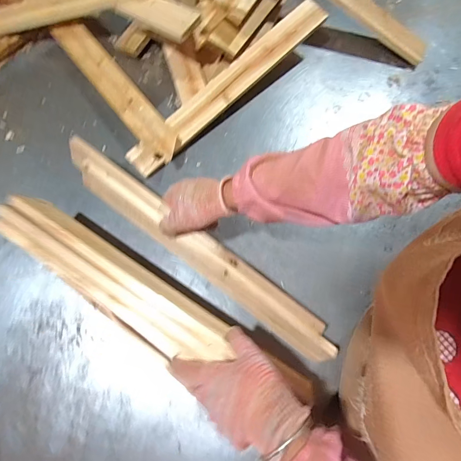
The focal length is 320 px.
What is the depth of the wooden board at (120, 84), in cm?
64.4
